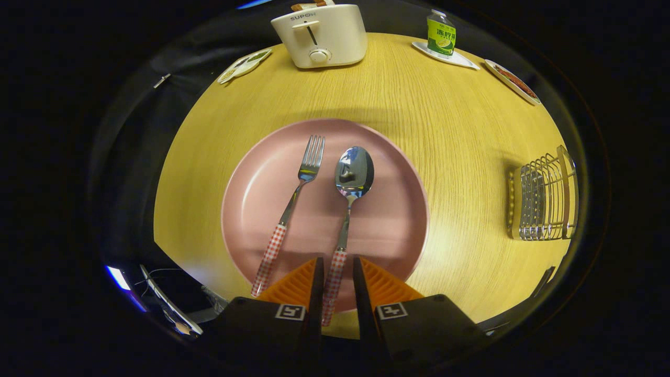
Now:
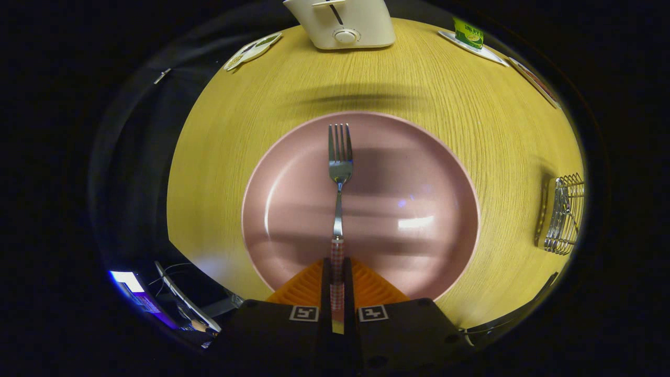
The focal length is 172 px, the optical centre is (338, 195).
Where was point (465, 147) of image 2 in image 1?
[414, 145]
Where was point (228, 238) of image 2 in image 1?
[209, 235]
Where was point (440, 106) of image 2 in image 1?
[393, 113]
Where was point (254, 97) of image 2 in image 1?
[240, 112]
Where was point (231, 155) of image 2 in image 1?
[216, 161]
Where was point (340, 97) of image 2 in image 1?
[308, 111]
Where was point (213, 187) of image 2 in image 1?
[200, 189]
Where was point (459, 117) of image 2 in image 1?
[411, 120]
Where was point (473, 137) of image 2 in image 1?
[424, 136]
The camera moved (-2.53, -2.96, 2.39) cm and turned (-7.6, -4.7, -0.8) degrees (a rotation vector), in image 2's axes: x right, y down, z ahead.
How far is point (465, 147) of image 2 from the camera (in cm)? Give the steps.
Match in image 1: (414, 145)
Lens distortion: too large to triangulate
Depth: about 12.8 cm
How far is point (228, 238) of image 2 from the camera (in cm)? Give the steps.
Match in image 1: (209, 235)
Lens distortion: too large to triangulate
Depth: about 19.2 cm
